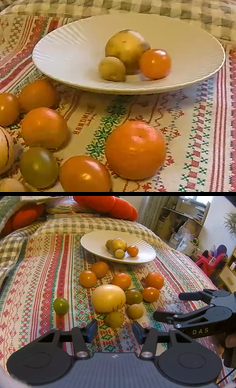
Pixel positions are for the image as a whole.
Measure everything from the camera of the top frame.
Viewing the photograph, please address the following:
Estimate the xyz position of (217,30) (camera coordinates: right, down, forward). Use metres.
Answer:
(0.145, -0.104, 0.361)

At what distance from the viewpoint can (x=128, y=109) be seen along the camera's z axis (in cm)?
25.5

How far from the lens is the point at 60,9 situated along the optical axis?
418 millimetres

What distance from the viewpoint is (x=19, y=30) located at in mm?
425

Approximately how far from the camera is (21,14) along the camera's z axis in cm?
42.6

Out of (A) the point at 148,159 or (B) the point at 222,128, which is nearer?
(A) the point at 148,159

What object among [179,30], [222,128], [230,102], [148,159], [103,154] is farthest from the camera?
[179,30]

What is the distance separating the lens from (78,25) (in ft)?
1.176

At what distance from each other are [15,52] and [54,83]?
5.70 inches

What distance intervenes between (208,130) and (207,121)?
14 millimetres

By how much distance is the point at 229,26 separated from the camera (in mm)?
358

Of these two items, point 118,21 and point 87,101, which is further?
point 118,21

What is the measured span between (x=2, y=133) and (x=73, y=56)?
0.152m

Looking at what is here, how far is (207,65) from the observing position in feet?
0.857

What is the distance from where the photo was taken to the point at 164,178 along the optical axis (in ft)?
0.611

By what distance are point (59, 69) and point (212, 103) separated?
16.4 cm

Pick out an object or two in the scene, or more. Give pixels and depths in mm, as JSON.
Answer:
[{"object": "white plate", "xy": [195, 39], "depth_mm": 320}]

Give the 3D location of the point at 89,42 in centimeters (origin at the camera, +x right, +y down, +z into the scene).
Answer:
(-3.7, -7.3, 34.6)
